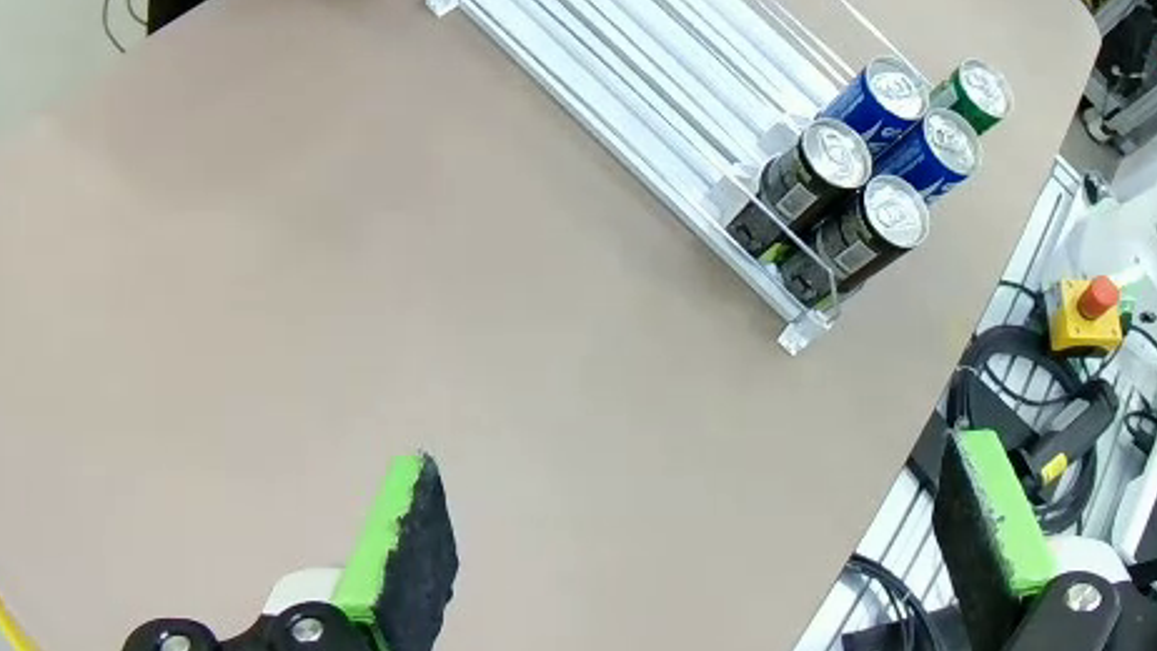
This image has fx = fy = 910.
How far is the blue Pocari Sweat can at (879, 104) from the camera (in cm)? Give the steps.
True size ≈ 5.1 cm
Opposite edges: (854, 79), (907, 132)
Apparent size = √((907 - 854)² + (132 - 79)²) = 75 px
Depth = focal length · true size / apparent size = 910 · 5.1 / 75 = 61.9 cm
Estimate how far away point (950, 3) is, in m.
0.917
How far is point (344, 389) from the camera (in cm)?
51.4
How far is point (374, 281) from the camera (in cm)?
55.2
